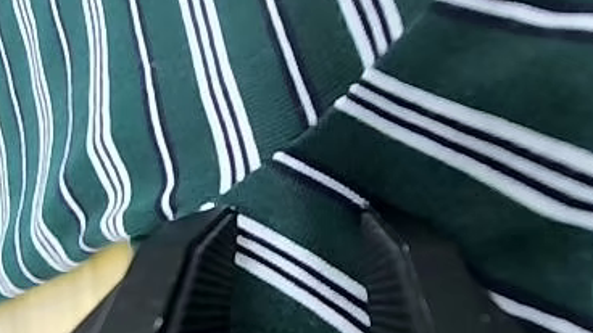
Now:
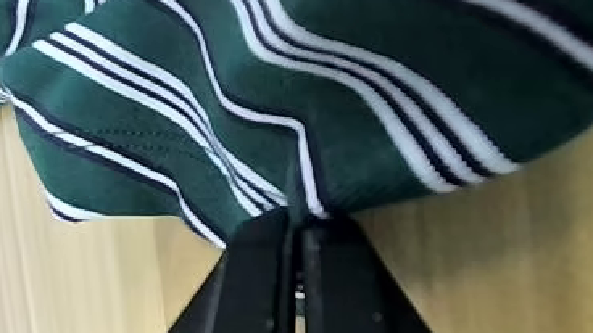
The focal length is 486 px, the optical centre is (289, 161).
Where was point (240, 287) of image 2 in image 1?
on the gripper
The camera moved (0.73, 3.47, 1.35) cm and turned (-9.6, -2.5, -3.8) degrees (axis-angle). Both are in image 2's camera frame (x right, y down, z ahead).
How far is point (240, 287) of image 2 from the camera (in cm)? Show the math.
Match in image 1: it moves with the camera, so can't triangulate
Depth ≈ 7.0 cm
